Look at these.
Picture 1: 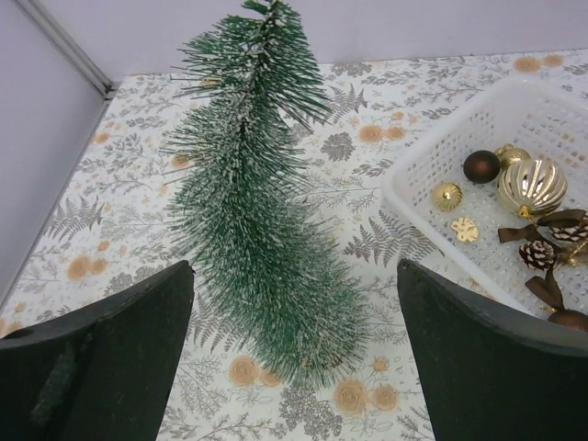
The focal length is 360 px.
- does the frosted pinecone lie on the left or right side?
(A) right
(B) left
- A
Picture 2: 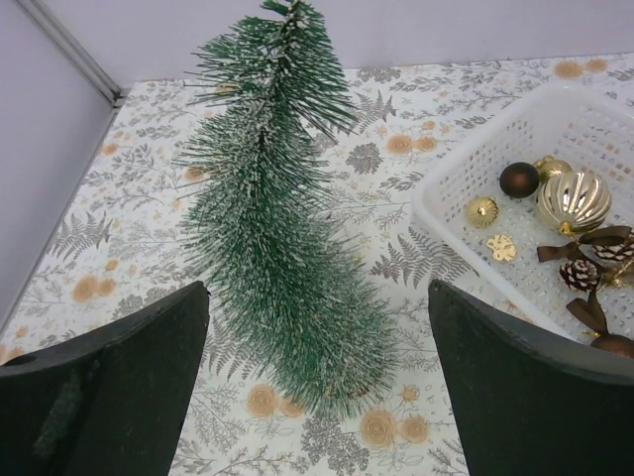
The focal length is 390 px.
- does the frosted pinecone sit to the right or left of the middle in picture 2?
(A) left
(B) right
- B
